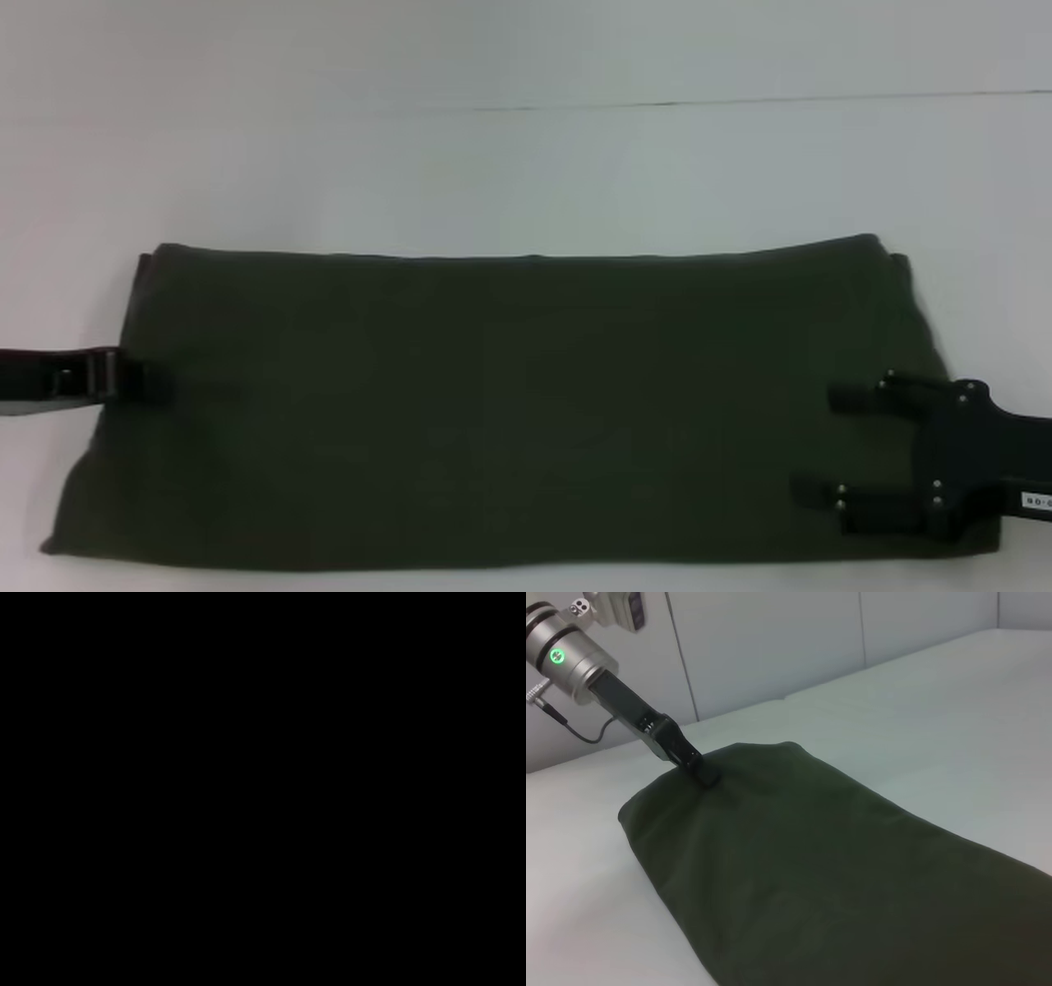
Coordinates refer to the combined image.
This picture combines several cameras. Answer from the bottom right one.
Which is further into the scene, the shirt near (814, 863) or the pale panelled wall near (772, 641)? the pale panelled wall
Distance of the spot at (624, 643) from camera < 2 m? yep
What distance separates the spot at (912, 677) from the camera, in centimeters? approximately 92.6 cm
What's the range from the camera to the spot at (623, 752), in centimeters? approximately 79.4 cm
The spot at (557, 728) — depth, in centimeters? approximately 79.4 cm
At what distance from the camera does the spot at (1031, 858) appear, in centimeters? approximately 38.1 cm
